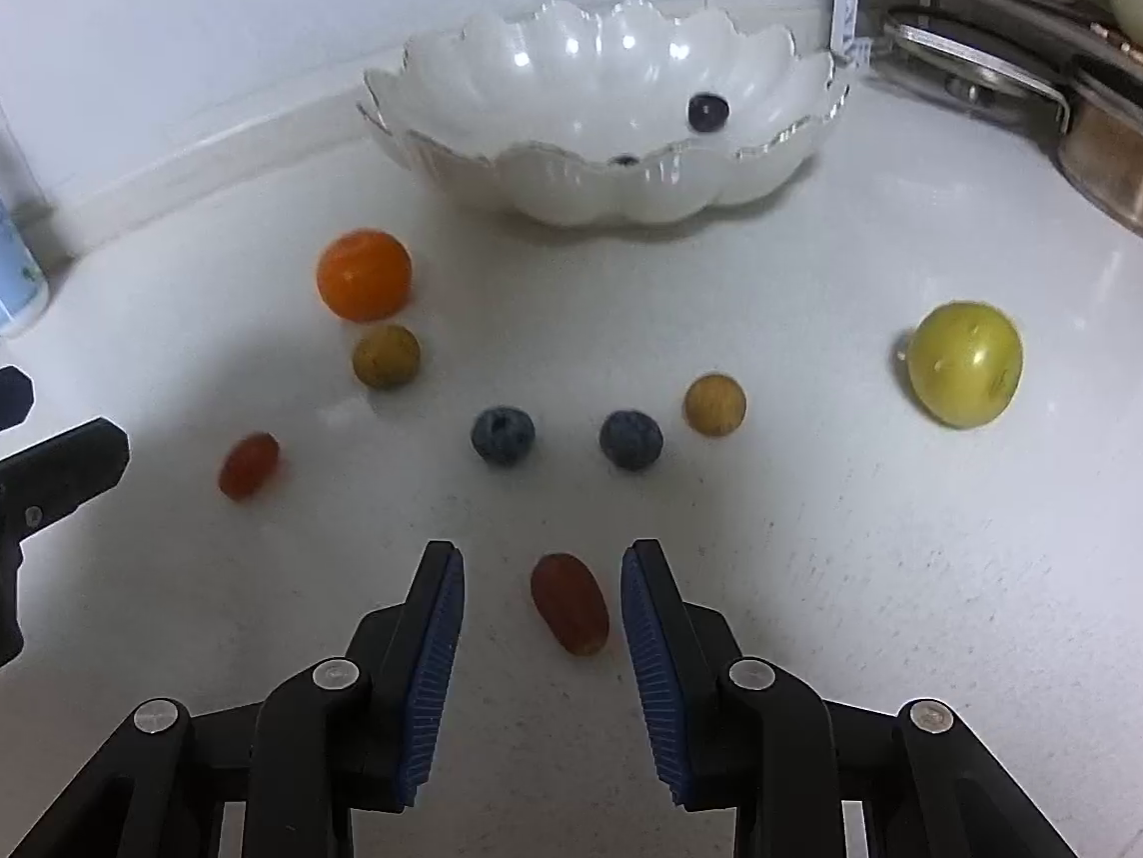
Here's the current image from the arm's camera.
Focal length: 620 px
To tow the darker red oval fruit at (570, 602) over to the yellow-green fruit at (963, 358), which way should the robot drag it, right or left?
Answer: right
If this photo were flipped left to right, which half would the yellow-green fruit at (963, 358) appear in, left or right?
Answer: left
